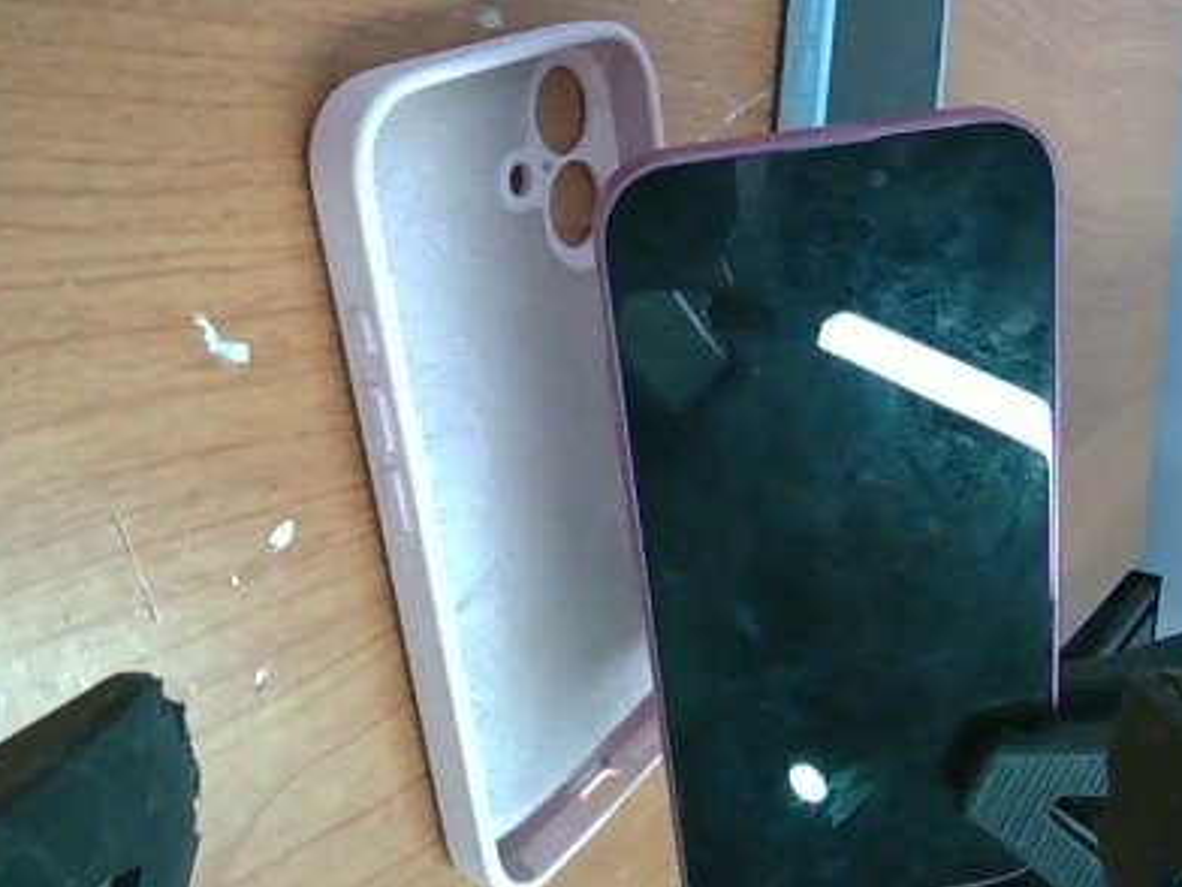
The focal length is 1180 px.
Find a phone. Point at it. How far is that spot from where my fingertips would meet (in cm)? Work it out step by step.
Where the fingertips would meet: pixel (646, 746), depth ≈ 9.5 cm
Phone: pixel (830, 297), depth ≈ 17.7 cm
Forward = object depth − fingertip depth = 17.7 − 9.5 = 8.2 cm
Right of the fingertips ≈ 2.9 cm
Down from the fingertips ≈ -3.7 cm
Total distance = √(forward² + right² + down²) = √(8.2² + 2.9² + (-3.7)²) = 9.5 cm
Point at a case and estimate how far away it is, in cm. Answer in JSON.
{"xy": [468, 309], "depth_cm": 19.9}
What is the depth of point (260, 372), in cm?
16.9
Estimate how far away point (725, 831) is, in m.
0.206
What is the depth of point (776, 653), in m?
0.196
